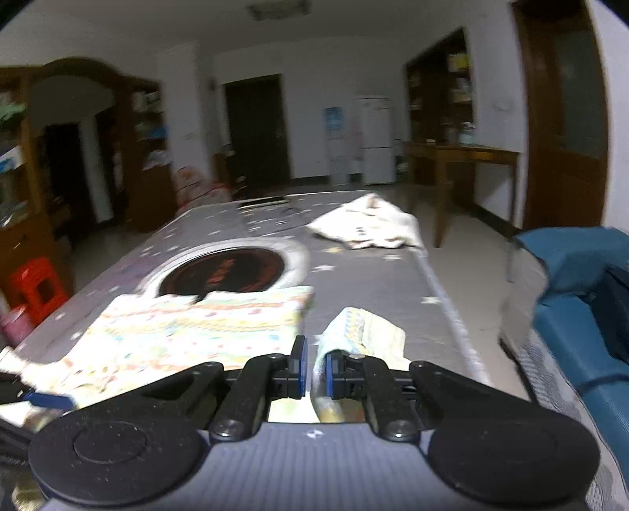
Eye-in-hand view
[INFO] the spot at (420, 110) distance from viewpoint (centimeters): 387.0
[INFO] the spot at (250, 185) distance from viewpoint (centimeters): 485.9
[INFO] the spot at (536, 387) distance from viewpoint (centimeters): 73.2
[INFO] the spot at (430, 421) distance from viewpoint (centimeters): 6.4
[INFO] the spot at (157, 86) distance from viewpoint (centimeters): 316.0
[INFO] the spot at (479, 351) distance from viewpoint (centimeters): 110.3
